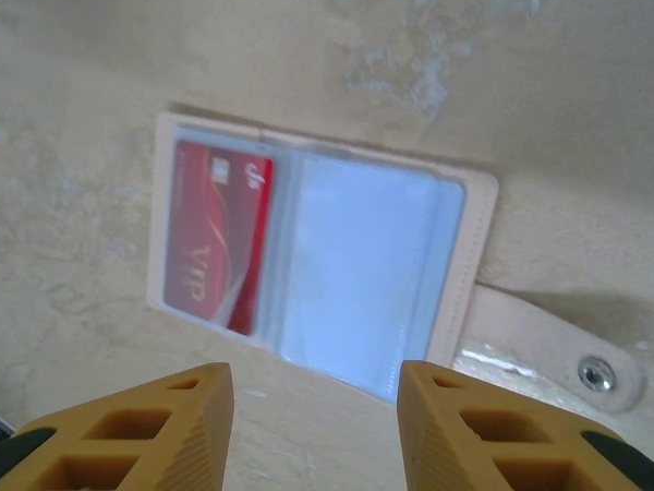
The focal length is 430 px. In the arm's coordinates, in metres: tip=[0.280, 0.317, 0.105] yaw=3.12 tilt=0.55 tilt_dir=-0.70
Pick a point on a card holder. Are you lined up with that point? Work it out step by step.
Card holder: pixel (372, 272)
Where the gripper would land: (411, 286)
Offset right in the image ≈ -0.016 m
Offset up in the image ≈ 0.005 m
Image right, in the arm's axes = (cos(yaw), sin(yaw)) = (cos(3.12), sin(3.12)) = (-1.000, 0.022)
Image up, in the arm's axes = (-sin(yaw), cos(yaw)) = (-0.022, -1.000)
Move = offset right × image right + offset up × image up = -0.016 × (-1.000, 0.022) + 0.005 × (-0.022, -1.000) = (0.016, -0.005) m
Target = tip + move = (0.280, 0.317) + (0.016, -0.005) = (0.296, 0.312) m
Distance to move = √(0.016² + (-0.005)²) = 0.017 m
Lined up (within 0.02 m)? 0.017 < 0.02, so yes
